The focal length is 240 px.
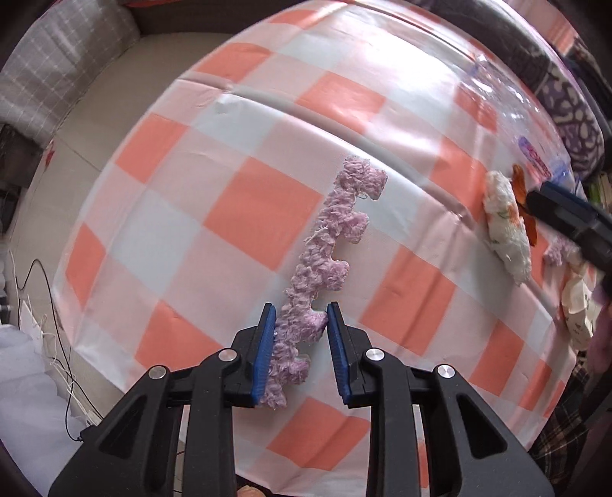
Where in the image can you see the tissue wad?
(507, 226)

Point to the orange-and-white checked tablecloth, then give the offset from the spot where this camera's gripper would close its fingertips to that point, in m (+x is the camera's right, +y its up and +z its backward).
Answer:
[237,214], offset (-0.038, 0.058, -0.007)

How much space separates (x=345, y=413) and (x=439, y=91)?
0.280 metres

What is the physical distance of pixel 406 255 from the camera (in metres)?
0.136

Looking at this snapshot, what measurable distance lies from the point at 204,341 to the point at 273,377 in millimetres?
51

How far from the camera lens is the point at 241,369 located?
2.81 inches

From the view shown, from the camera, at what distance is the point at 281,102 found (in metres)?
0.148

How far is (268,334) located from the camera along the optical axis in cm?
9.4

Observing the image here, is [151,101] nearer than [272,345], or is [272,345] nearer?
[272,345]

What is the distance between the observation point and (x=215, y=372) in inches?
2.54

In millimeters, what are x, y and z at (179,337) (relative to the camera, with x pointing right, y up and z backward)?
(-76, -53, -127)

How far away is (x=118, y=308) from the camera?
0.417ft

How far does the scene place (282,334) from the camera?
109 millimetres

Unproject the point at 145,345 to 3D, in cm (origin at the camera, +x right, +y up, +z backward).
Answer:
(-10.6, -6.2, -12.5)

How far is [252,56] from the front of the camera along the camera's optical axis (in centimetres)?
15.6

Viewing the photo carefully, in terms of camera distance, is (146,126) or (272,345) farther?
(146,126)

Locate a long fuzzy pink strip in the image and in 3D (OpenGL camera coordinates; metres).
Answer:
[329, 245], at (0.014, 0.004, -0.116)

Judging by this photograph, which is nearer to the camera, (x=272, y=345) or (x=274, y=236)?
(x=272, y=345)

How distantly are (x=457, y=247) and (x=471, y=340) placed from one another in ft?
0.227
